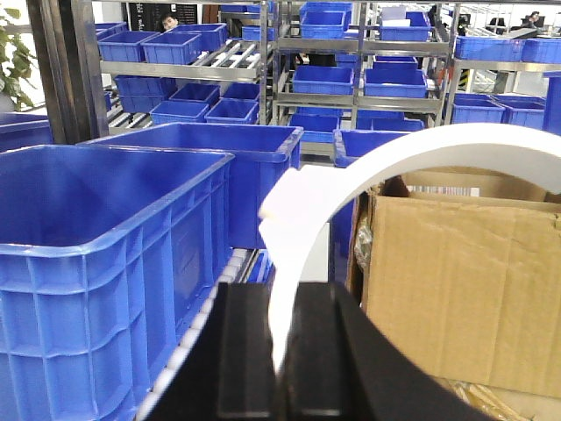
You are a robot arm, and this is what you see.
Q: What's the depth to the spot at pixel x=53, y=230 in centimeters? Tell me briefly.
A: Measured from the camera, the spot at pixel x=53, y=230 is 68.2 centimetres away.
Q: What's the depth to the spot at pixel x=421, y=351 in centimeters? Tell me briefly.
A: Seen from the camera, the spot at pixel x=421, y=351 lies at a depth of 38.5 centimetres.
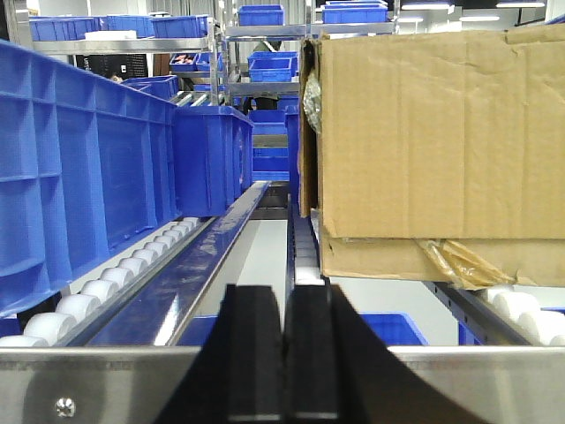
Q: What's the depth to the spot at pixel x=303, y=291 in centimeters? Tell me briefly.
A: Measured from the camera, the spot at pixel x=303, y=291 is 10.5 centimetres away.
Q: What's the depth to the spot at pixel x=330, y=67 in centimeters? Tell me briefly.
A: Seen from the camera, the spot at pixel x=330, y=67 lies at a depth of 34.2 centimetres.
